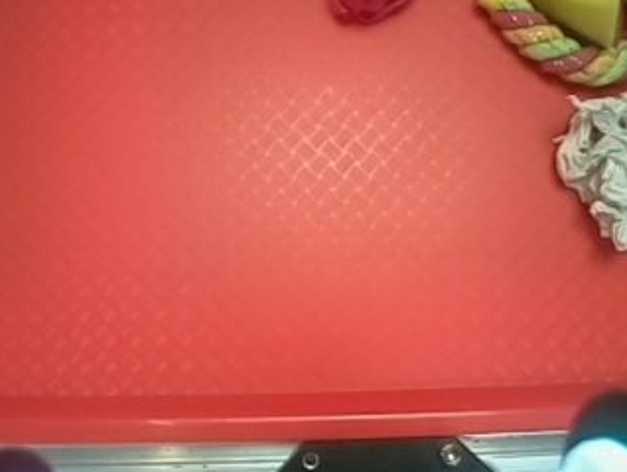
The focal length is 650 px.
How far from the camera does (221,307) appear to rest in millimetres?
296

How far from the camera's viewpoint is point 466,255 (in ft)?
0.975

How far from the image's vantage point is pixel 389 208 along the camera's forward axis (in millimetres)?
300

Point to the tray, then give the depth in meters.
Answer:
(125, 269), 0.299 meters

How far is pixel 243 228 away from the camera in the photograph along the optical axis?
300mm

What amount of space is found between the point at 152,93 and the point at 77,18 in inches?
2.09

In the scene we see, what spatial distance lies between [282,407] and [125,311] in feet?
0.276

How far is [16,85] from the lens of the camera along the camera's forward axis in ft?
1.017

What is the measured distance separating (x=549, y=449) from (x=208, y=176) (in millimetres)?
200

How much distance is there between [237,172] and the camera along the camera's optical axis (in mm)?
303

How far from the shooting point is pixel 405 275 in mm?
297

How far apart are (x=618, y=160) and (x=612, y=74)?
0.041 m

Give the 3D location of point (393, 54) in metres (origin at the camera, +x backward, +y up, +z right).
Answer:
(-0.308, 0.086, 0.038)

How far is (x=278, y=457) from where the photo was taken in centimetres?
30.3

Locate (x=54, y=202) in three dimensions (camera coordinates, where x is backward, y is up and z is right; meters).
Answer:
(-0.303, 0.016, -0.121)
